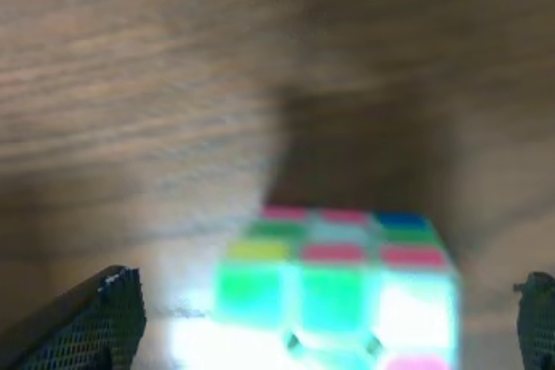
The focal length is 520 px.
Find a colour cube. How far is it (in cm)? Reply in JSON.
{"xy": [337, 289], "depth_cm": 11.9}
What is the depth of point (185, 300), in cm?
18.0
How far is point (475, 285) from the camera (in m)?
0.174
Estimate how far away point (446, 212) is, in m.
0.174
